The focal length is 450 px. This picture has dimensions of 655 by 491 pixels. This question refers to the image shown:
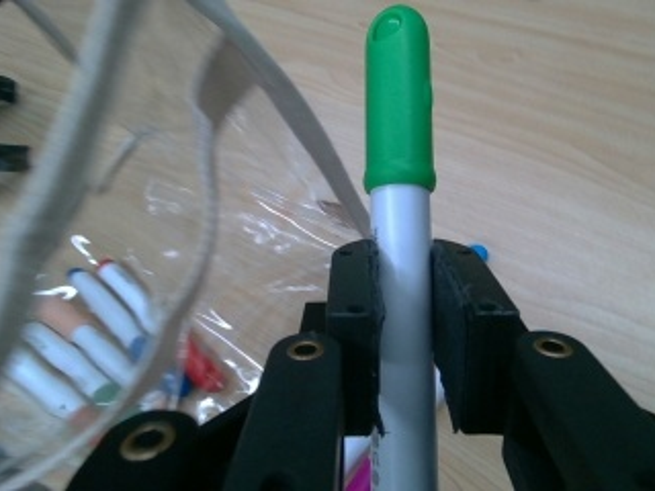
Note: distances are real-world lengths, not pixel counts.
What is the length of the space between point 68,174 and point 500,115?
11.89 inches

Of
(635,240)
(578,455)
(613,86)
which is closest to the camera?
(578,455)

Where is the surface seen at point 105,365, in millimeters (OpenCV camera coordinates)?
(-140, 76, 292)

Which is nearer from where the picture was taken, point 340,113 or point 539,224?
point 539,224

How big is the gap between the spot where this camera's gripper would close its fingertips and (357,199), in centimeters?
13.6

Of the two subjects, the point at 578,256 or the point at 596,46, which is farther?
the point at 596,46

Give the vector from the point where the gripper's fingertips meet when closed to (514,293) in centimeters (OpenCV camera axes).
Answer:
(9.7, 2.3, 15.3)

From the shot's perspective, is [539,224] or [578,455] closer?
[578,455]

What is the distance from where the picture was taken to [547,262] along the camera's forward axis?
268 mm

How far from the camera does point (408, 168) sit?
0.11 meters

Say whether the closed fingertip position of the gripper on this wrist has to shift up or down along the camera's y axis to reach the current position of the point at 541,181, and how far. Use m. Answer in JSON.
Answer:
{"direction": "up", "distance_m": 0.051}

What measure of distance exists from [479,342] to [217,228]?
284 mm

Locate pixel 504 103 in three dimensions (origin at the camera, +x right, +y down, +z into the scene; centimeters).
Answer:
(13.5, -10.8, 32.7)

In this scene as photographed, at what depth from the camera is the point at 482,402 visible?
0.249 ft

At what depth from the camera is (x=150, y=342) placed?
297mm

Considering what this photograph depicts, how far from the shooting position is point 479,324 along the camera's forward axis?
73mm

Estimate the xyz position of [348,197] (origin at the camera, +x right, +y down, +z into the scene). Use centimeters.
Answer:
(1.2, -2.6, 23.9)

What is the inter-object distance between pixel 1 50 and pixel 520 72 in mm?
532

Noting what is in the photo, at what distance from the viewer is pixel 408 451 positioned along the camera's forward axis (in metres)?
0.09

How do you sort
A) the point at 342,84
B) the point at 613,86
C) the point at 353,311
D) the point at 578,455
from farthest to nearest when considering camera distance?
the point at 342,84
the point at 613,86
the point at 353,311
the point at 578,455

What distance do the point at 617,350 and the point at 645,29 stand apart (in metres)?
0.26

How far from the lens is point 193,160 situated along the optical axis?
37.0 cm

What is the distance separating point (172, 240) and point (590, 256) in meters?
0.29

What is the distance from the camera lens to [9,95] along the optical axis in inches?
17.65

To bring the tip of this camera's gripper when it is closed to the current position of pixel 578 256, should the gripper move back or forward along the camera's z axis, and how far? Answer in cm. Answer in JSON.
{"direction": "forward", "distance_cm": 15.4}

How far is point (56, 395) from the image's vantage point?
11.71 inches

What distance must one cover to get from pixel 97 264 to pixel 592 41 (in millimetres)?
419
